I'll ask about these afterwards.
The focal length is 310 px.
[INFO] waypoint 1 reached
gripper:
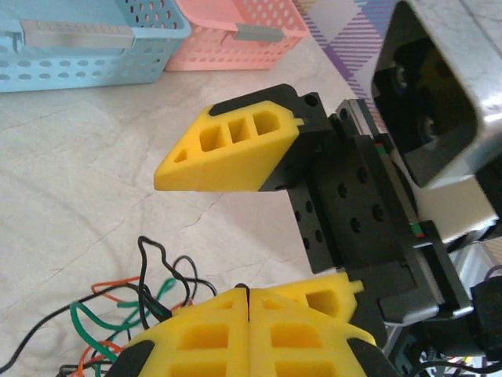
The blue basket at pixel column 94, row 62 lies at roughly 275 mm from the camera.
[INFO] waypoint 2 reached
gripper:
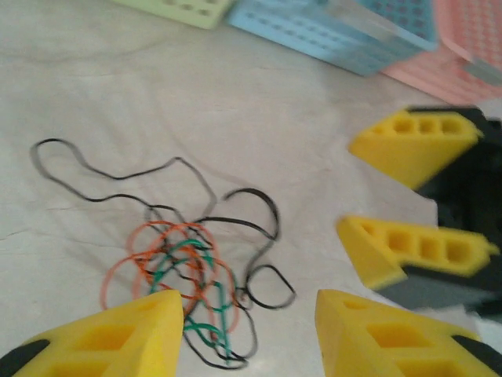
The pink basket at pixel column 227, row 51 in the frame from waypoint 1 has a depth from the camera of 380 mm.
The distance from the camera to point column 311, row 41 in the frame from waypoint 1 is 601 mm.
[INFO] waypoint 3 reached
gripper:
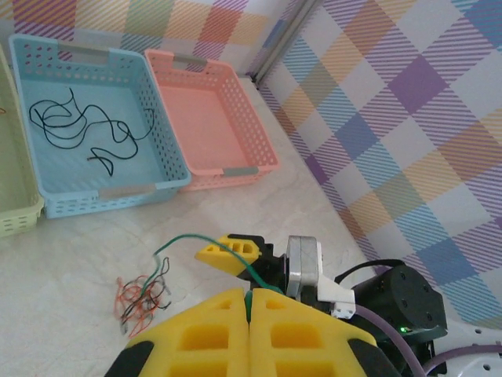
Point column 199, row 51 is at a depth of 744 mm.
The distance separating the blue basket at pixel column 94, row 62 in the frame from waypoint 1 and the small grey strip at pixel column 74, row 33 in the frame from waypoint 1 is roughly 51 mm.
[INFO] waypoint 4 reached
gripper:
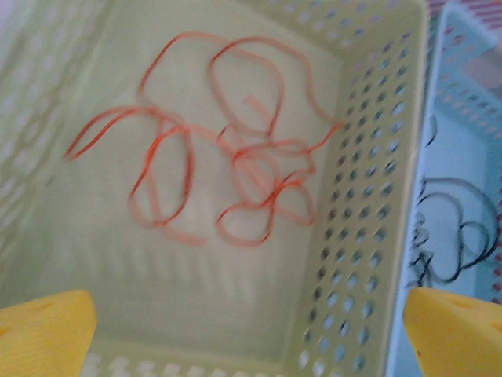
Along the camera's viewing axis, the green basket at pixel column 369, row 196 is 211 mm out.
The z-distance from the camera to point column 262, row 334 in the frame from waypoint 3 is 66 mm.
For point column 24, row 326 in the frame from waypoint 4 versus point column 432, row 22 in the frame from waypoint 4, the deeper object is point column 432, row 22 in the frame from waypoint 4.
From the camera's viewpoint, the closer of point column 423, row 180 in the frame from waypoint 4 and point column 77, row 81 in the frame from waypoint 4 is point column 77, row 81 in the frame from waypoint 4.
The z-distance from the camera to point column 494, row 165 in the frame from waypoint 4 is 346 mm.
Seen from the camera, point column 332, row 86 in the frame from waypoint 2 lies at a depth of 347 mm.
